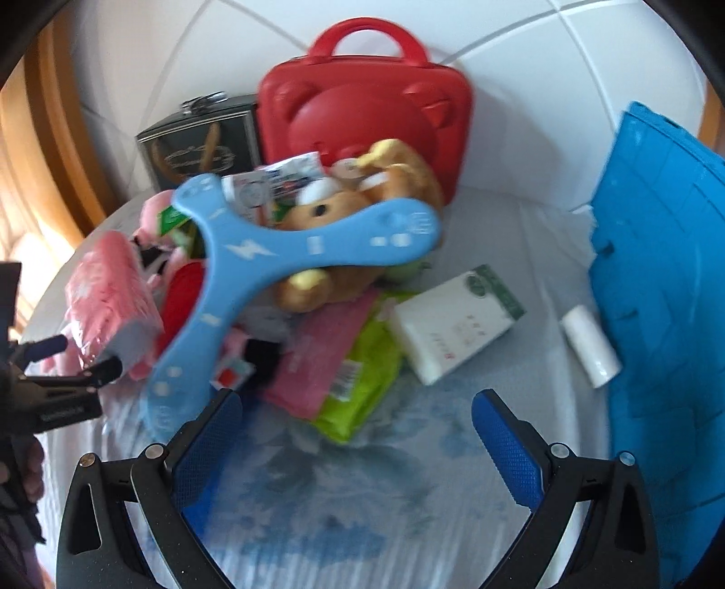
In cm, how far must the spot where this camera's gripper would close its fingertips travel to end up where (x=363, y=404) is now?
12.3

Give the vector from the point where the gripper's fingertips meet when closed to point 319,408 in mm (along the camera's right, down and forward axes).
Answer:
(-38, 52, 107)

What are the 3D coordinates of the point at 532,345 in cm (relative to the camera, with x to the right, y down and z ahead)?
(20.3, 4.3, 28.6)

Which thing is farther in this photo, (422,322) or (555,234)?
(555,234)

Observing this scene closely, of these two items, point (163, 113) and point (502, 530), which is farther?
point (163, 113)

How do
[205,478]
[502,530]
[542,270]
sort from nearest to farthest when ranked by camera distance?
[205,478], [502,530], [542,270]

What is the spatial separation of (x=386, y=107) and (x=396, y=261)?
223mm

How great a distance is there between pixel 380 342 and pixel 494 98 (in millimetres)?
466

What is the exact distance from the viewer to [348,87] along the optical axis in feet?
0.862

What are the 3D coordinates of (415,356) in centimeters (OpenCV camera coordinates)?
(5.0, 4.3, 25.0)

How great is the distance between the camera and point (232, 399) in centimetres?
9.8

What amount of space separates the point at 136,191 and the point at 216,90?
389 mm

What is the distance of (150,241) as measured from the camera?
291 millimetres

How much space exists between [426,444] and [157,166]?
61.8cm

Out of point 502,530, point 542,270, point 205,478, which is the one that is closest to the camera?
point 205,478

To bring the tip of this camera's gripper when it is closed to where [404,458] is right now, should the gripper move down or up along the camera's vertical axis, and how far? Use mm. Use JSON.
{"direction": "down", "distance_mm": 96}

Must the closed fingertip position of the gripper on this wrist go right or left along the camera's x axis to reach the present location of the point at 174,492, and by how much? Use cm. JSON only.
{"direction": "left", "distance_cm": 5.1}

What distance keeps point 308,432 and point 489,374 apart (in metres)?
0.190

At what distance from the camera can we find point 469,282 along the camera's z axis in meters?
0.284

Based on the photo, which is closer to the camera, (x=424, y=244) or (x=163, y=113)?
(x=424, y=244)

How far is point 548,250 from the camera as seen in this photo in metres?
0.391

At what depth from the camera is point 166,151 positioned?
357 mm

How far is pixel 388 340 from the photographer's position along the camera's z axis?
27.2 centimetres

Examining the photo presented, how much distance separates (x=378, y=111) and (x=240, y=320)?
28.5 centimetres

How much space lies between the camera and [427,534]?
17.7cm

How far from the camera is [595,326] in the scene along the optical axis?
25.3 cm

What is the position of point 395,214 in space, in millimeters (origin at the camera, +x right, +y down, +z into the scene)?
(27, -73, 206)
